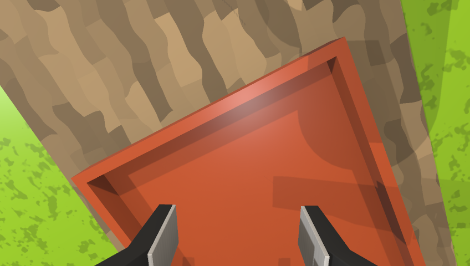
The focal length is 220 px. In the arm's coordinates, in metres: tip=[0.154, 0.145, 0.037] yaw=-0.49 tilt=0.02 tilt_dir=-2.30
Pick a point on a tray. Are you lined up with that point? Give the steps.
Tray: pixel (264, 172)
Going straight down, the gripper lands at: (238, 180)
Offset right in the image: about 0.017 m
Offset up in the image: about 0.007 m
Image right, in the arm's axes = (cos(yaw), sin(yaw)) = (cos(-0.49), sin(-0.49)) = (0.882, -0.471)
Image up, in the arm's axes = (-sin(yaw), cos(yaw)) = (0.471, 0.882)
Move = offset right * image right + offset up * image up = 0.017 * (0.882, -0.471) + 0.007 * (0.471, 0.882) = (0.018, -0.002) m
Goal = tip + move = (0.154, 0.145) + (0.018, -0.002) = (0.172, 0.143) m
Distance to move = sqrt(0.018^2 + (-0.002)^2) = 0.018 m
Lined up (within 0.02 m)? 0.018 < 0.02, so yes
